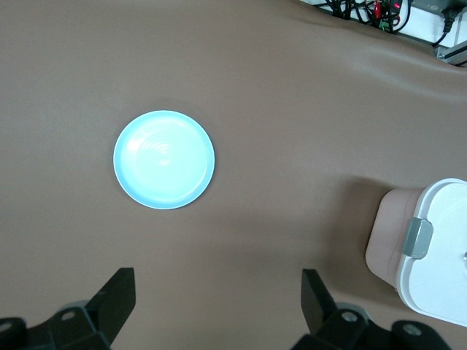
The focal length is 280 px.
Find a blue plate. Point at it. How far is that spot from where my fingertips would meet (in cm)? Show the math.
Where the fingertips would meet: pixel (218, 284), depth ≈ 16.4 cm
Blue plate: pixel (164, 151), depth ≈ 54.3 cm
Ahead = object depth - fingertip depth = 54.3 - 16.4 = 37.9 cm
Right of the fingertips ≈ -12.6 cm
Down from the fingertips ≈ -11.4 cm
Straight-line distance = √(ahead² + right² + down²) = √(37.9² + (-12.6)² + (-11.4)²) = 41.5 cm
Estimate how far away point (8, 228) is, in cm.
50.6
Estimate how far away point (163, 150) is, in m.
0.54
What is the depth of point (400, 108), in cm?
62.7
